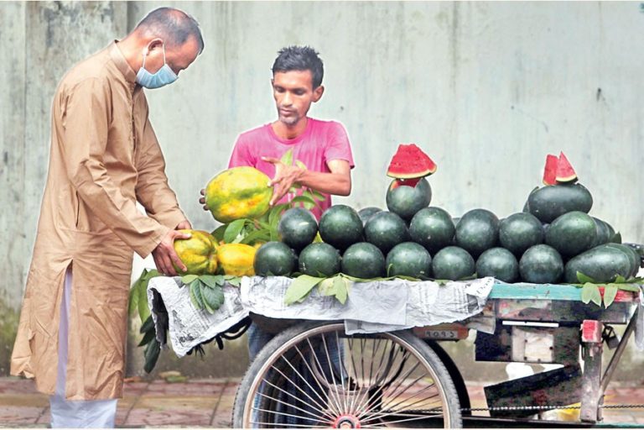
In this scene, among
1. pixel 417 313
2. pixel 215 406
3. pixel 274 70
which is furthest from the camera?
pixel 215 406

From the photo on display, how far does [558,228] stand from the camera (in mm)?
4789

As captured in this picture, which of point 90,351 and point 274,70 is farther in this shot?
point 274,70

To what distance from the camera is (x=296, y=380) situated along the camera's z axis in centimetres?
530

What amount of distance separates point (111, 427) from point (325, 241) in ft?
4.28

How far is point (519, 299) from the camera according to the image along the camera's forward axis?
15.4 ft

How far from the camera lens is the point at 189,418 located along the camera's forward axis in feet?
22.7

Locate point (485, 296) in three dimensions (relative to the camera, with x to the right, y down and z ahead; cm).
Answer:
(67, 33, 466)

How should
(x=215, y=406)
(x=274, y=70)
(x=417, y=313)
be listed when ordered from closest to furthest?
1. (x=417, y=313)
2. (x=274, y=70)
3. (x=215, y=406)

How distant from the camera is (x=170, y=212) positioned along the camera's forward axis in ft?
18.1

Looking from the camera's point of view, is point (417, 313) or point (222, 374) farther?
point (222, 374)

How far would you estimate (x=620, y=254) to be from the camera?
4723mm

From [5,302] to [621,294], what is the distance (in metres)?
4.79

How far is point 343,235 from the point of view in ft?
16.3

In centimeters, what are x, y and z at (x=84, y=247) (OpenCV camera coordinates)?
(-106, 14, 507)

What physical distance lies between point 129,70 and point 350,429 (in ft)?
6.13

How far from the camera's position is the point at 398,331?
16.0 ft

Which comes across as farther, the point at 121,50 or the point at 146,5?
the point at 146,5

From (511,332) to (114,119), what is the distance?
1978 mm

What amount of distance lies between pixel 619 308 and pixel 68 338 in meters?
2.38

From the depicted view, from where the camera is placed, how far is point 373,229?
496 centimetres

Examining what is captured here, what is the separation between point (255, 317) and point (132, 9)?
12.0 ft

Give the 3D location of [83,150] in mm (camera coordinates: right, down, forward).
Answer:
(-1029, -277, 4914)
